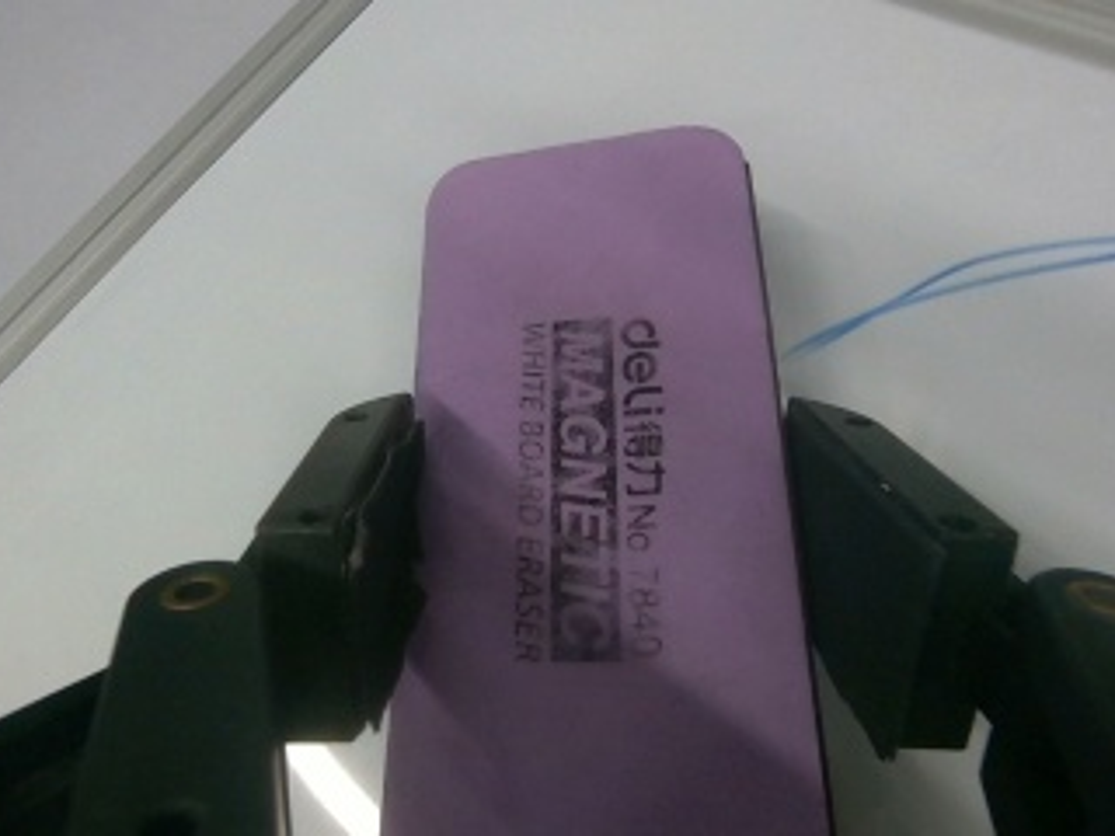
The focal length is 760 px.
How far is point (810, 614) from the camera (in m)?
0.083
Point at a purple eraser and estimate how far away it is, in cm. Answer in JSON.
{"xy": [601, 712], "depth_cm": 7.7}
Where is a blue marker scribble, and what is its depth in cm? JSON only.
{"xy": [1085, 252], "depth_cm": 12.3}
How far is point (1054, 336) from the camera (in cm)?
12.0
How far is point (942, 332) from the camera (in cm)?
12.4
